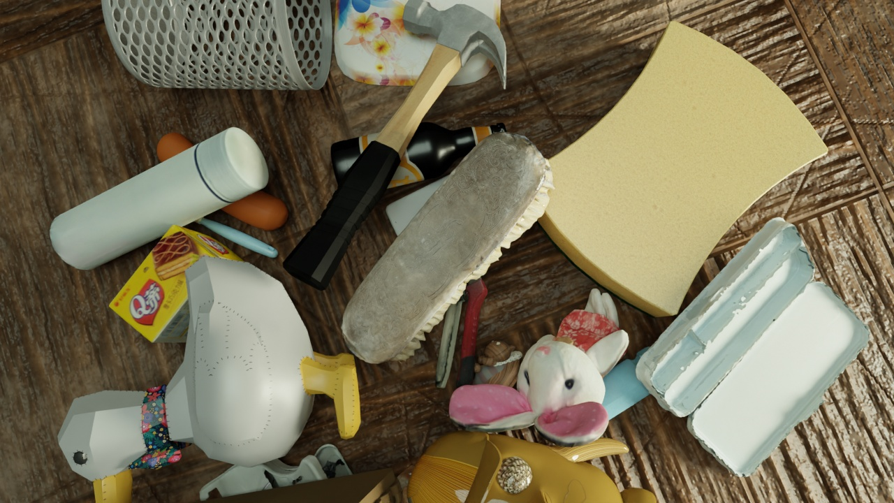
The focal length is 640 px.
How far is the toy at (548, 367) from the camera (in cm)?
59.6
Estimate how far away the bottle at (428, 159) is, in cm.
67.3
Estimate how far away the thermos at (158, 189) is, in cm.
65.0
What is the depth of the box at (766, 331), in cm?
62.4
